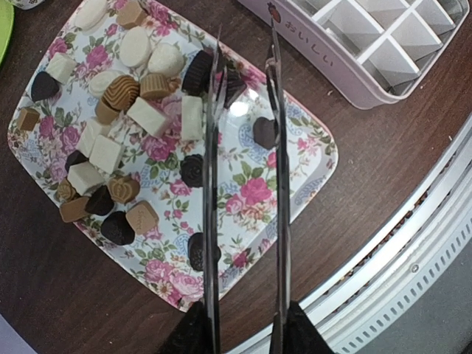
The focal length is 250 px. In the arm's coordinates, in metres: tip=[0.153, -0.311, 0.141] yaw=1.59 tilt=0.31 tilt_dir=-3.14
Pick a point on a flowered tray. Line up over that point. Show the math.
Flowered tray: at (156, 259)
Spot straight below the gripper: (244, 227)
Offset right in the picture ≈ -0.085 m
Offset up in the picture ≈ -0.036 m
Picture right, in the arm's axes = (cos(yaw), sin(yaw)) = (cos(1.59), sin(1.59)) = (-0.019, 1.000)
Picture up, in the arm's axes = (-sin(yaw), cos(yaw)) = (-1.000, -0.019)
Move = offset right · picture right + offset up · picture up = -0.085 · (-0.019, 1.000) + (-0.036) · (-1.000, -0.019) = (0.038, -0.084) m
Target = tip + move = (0.153, -0.311) + (0.038, -0.084) = (0.191, -0.395) m
Length of the move = √(0.038² + (-0.084)²) = 0.092 m
Lined up to begin with (within 0.02 m)? 0.092 ≥ 0.02, so no
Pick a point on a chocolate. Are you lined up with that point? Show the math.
Chocolate: at (115, 228)
Spot straight below the gripper: (244, 227)
Offset right in the picture ≈ -0.116 m
Offset up in the picture ≈ -0.002 m
Picture right, in the arm's axes = (cos(yaw), sin(yaw)) = (cos(1.59), sin(1.59)) = (-0.019, 1.000)
Picture up, in the arm's axes = (-sin(yaw), cos(yaw)) = (-1.000, -0.019)
Move = offset right · picture right + offset up · picture up = -0.116 · (-0.019, 1.000) + (-0.002) · (-1.000, -0.019) = (0.004, -0.116) m
Target = tip + move = (0.153, -0.311) + (0.004, -0.116) = (0.157, -0.427) m
Length of the move = √(0.004² + (-0.116)²) = 0.116 m
Lined up (within 0.02 m)? 0.116 ≥ 0.02, so no
